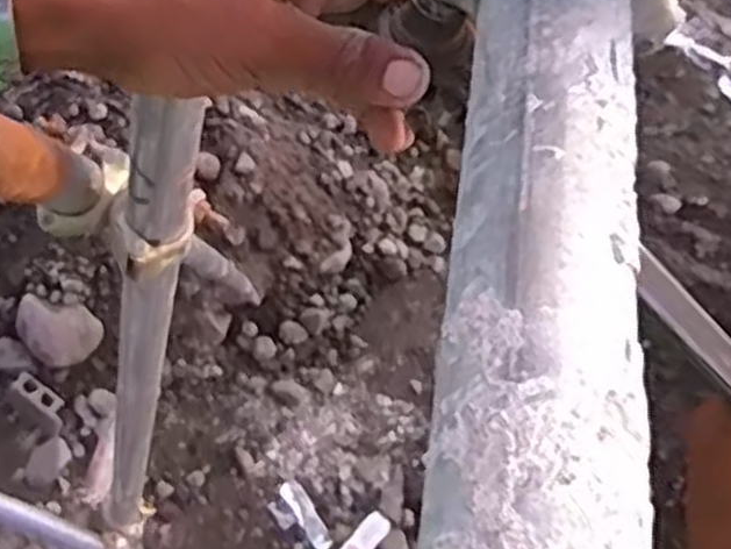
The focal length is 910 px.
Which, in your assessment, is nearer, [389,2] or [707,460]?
[707,460]

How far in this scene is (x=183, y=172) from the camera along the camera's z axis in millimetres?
628

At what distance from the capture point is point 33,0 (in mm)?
337

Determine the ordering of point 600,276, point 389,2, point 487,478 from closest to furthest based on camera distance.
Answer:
point 487,478
point 600,276
point 389,2

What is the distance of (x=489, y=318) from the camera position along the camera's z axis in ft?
0.762

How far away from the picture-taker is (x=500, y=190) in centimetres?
25.9

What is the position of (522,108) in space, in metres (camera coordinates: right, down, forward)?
(0.045, -0.049, 0.274)

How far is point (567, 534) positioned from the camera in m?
0.197

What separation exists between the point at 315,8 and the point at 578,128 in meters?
0.148

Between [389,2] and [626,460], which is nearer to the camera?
[626,460]

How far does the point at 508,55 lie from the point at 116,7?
0.155 m

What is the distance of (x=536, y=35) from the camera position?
29.1 cm

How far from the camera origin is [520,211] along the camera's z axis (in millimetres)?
249

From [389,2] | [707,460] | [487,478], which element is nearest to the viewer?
[487,478]

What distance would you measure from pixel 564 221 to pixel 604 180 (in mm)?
22

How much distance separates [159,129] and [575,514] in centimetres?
44.9

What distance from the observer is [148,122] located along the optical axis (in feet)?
1.904

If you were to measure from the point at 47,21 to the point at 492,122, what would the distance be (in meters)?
0.185

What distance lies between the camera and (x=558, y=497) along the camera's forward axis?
7.92 inches

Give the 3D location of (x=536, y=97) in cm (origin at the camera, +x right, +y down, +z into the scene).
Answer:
(4.9, -5.2, 27.6)

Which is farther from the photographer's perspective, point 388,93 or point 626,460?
point 388,93

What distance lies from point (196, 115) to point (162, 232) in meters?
0.144

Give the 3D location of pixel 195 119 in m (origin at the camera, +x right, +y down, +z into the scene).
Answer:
(-0.110, -0.101, 0.579)
